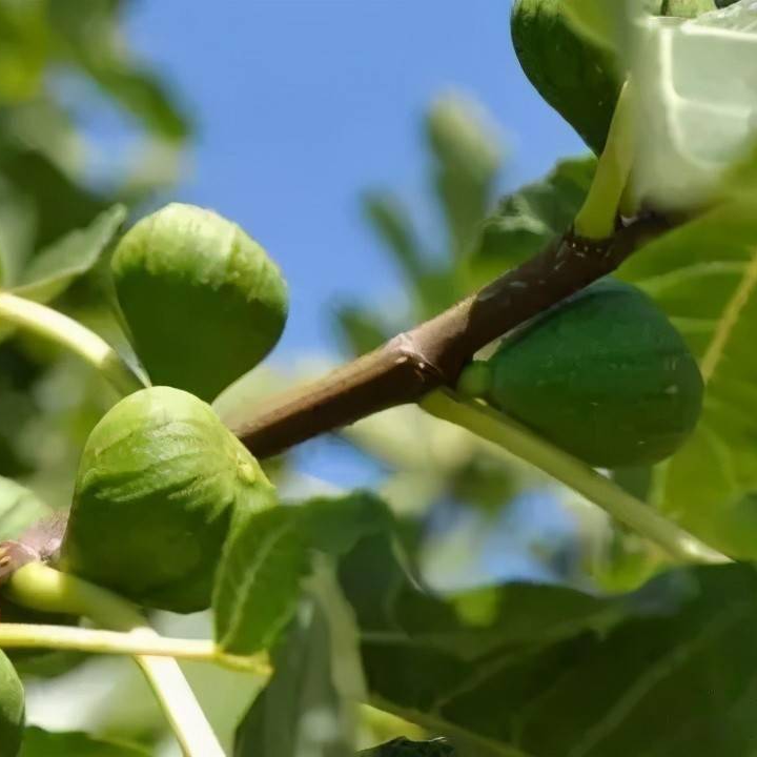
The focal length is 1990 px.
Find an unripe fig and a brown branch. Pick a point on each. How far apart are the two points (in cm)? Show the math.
Unripe fig: pixel (598, 377), depth ≈ 37.3 cm
Brown branch: pixel (443, 341), depth ≈ 38.6 cm
Gap across the image ≈ 2.9 cm
Depth gap = 38.6 - 37.3 = 1.3 cm
Distance = sqrt(gap across the image^2 + depth gap^2) = sqrt(2.9^2 + 1.3^2) = 3.2 cm
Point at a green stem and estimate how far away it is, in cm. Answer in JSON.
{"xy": [88, 641], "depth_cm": 34.7}
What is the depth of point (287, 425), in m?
0.396
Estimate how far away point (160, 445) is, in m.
0.355
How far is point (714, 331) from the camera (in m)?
0.499
